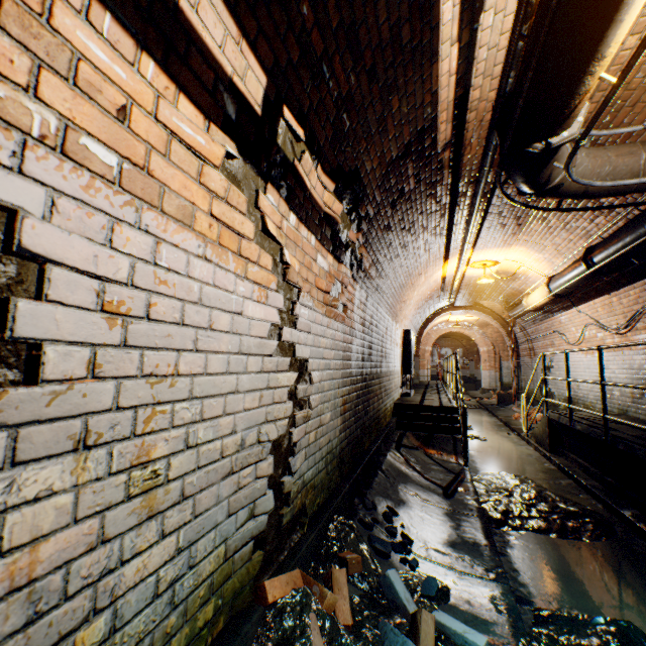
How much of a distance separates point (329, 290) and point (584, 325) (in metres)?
8.25

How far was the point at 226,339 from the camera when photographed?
1454 mm

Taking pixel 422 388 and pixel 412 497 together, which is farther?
pixel 422 388

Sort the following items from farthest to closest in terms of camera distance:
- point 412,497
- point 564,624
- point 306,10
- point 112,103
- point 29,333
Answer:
1. point 412,497
2. point 564,624
3. point 306,10
4. point 112,103
5. point 29,333

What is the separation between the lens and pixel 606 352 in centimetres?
720

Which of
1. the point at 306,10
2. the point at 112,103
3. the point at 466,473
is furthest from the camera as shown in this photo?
the point at 466,473

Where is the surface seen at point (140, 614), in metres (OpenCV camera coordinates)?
(-0.58, 0.93, 1.03)

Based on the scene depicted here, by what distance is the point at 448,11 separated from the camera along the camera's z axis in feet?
7.92

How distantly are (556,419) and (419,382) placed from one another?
36.7 ft

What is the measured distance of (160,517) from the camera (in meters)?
1.11

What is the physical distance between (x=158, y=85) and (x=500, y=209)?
6250mm

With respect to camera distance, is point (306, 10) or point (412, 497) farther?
point (412, 497)

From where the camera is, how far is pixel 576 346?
8.64m

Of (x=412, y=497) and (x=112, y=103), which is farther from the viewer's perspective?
(x=412, y=497)

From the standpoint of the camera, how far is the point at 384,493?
12.3 feet

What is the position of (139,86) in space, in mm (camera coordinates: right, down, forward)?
(-563, -728, 993)

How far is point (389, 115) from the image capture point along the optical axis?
2.86 m

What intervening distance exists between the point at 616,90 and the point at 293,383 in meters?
2.63

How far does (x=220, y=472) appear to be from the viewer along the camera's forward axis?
1.42 meters

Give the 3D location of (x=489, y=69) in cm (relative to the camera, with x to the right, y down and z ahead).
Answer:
(160, -244, 311)

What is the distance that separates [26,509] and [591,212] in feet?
24.5

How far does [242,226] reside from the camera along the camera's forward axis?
1.51 meters

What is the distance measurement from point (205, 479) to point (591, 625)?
297cm
